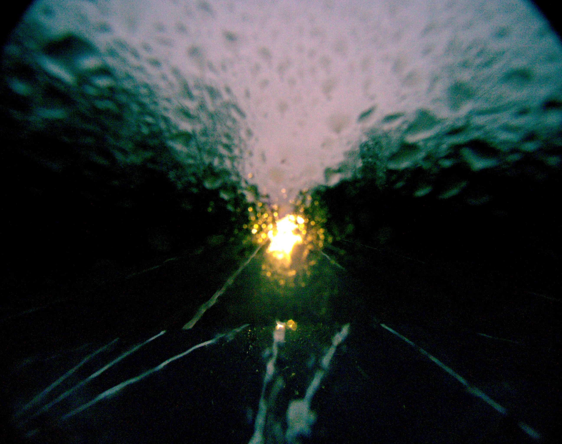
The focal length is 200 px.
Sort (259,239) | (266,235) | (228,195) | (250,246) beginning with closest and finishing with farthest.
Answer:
1. (250,246)
2. (259,239)
3. (266,235)
4. (228,195)

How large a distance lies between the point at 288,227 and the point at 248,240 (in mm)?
14424

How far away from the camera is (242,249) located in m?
13.0

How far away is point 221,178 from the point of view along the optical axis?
19.2 metres

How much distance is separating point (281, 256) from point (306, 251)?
1878 mm

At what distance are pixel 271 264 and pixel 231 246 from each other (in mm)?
8670

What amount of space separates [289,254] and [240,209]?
3272 centimetres

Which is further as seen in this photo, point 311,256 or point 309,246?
point 309,246

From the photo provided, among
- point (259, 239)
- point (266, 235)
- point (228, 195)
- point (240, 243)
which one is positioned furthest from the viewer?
point (228, 195)

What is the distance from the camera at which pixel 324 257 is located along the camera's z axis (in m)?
8.95

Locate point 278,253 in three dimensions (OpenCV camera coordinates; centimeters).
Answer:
(-18, 152, 1018)

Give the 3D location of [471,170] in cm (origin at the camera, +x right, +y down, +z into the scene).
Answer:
(2076, -584, 2163)

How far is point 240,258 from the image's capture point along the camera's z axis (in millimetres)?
10146

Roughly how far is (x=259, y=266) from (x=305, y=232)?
2112cm

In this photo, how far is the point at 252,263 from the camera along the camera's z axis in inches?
319

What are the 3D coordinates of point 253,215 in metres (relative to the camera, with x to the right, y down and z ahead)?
(-8.93, -2.76, 61.12)

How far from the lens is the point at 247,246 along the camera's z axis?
1507 centimetres

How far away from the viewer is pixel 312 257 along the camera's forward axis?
30.0 feet

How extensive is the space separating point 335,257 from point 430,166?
3965 cm

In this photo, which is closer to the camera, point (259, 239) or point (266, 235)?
point (259, 239)

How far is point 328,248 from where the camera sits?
12.4 meters

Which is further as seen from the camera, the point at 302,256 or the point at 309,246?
the point at 309,246

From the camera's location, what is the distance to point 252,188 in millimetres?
40742
